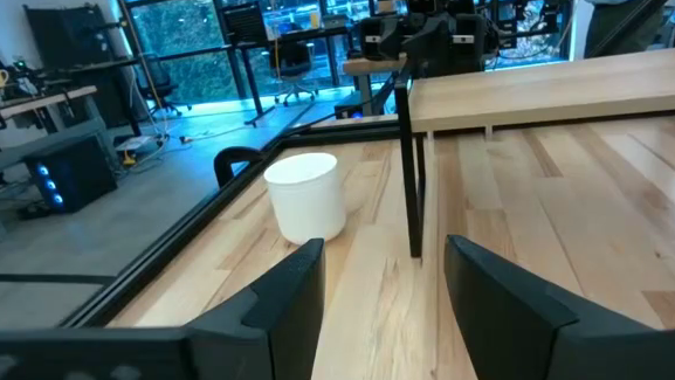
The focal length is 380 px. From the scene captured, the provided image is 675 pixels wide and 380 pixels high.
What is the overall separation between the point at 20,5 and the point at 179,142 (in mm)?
1801

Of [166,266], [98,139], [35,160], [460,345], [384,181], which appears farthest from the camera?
[98,139]

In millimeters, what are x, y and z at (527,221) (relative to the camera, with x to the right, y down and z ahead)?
(217, 36, 426)

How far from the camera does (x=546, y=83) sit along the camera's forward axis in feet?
1.251

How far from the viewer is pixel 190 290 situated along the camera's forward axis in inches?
16.64

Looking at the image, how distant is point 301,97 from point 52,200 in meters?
2.942

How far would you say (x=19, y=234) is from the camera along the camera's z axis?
278.6 centimetres

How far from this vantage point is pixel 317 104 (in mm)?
4639

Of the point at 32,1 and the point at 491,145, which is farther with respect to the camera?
the point at 32,1

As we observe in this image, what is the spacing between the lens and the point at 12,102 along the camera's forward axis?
280.8 cm

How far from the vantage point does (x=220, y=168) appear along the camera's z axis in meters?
0.741

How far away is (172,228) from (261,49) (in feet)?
14.752

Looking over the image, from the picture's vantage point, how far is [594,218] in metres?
0.410

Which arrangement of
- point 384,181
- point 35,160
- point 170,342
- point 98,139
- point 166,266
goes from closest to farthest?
point 170,342
point 166,266
point 384,181
point 35,160
point 98,139

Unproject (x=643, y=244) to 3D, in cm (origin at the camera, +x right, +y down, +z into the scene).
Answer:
(29.8, 5.3, 35.7)

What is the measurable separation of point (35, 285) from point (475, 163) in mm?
2461

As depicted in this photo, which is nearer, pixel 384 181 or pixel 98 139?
pixel 384 181

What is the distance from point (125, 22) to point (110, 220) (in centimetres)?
251.5

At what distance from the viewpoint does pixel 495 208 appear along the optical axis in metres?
0.464

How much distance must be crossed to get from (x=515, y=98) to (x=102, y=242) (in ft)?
8.911

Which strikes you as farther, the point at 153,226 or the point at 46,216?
the point at 46,216

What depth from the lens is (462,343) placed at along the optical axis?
0.965 feet

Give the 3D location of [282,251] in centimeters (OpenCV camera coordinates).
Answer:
(-6.6, 7.5, 46.1)
